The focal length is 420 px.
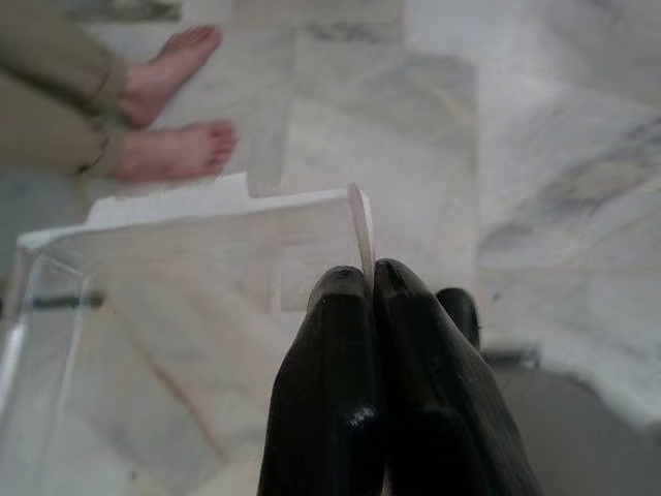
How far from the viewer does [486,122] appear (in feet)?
2.283

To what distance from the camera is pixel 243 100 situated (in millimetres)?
763

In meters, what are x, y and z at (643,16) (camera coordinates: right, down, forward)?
(0.594, -0.442, 0.805)

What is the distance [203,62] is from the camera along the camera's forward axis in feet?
2.614

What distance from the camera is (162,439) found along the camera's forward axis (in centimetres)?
65.9

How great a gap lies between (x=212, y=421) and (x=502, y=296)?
49.1 cm

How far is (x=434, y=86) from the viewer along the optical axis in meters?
0.719

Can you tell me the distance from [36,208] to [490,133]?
86.7cm

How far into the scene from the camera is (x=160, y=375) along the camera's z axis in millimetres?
653

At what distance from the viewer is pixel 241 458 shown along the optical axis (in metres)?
0.642

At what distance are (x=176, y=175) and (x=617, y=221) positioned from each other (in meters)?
0.722

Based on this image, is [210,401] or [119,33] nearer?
[210,401]

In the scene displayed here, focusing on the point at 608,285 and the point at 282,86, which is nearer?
the point at 608,285

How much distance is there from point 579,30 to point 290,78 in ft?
1.794

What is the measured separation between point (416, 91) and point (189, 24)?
480 millimetres

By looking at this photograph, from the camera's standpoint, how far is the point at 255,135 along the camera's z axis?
0.738 m

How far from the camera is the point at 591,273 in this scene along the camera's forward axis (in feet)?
2.051

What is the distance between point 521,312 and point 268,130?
511mm

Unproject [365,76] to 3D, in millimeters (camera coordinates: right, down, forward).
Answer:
(54, -299, 738)

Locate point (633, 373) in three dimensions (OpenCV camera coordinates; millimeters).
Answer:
(424, 180, 590)

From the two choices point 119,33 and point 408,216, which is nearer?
point 408,216
